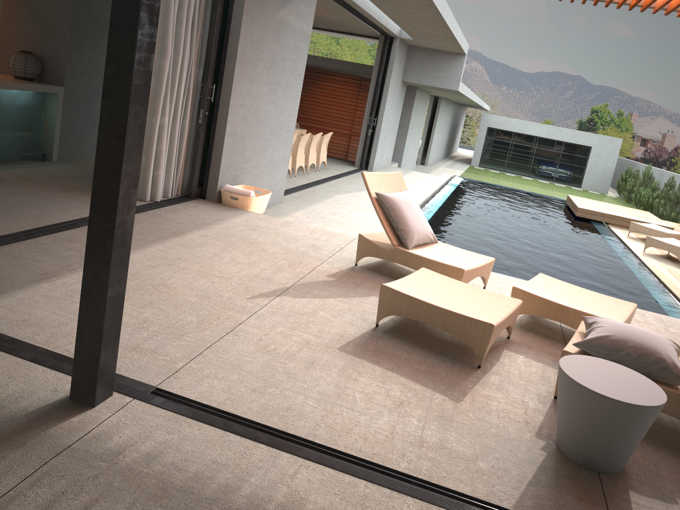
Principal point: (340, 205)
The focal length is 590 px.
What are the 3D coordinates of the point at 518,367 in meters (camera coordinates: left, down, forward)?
(-1.12, 1.01, 3.67)

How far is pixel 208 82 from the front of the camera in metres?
6.28

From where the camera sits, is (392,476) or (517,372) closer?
(392,476)

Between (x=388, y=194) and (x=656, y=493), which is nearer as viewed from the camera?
(x=656, y=493)

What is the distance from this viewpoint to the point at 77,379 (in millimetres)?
2416

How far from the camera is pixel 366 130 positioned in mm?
14475

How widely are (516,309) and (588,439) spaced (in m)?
1.35

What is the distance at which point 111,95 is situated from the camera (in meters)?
2.19

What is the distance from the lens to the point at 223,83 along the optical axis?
6404 millimetres

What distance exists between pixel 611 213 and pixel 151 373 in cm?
1259

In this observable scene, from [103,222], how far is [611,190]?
33430 mm

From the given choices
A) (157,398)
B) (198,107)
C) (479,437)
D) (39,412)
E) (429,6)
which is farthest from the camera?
(429,6)

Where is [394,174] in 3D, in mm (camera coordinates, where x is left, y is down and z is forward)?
(-518, -291, 5546)

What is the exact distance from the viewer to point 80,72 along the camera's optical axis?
717cm

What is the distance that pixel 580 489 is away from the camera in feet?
8.26

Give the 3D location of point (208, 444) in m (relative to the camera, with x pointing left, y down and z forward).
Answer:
(0.52, 0.94, 2.32)

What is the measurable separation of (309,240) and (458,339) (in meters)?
2.21

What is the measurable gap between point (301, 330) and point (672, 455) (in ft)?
6.81

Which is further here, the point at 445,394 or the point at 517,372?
the point at 517,372

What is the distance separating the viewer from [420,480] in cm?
235

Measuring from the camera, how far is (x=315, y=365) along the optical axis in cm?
319

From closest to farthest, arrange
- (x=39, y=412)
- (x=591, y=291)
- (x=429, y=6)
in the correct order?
(x=39, y=412) → (x=591, y=291) → (x=429, y=6)

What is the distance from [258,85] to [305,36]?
4.89 ft
